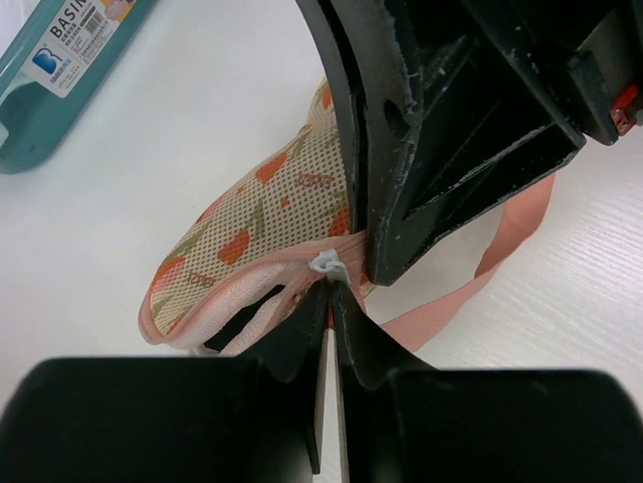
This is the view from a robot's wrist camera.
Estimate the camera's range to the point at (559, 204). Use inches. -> 9.4 inches
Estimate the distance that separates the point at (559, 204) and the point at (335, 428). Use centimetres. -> 19.6 centimetres
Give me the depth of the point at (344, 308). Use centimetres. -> 11.4 centimetres
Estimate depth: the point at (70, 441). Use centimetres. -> 3.1 centimetres
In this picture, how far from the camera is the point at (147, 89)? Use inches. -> 13.8 inches
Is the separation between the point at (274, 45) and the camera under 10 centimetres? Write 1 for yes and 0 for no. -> 0
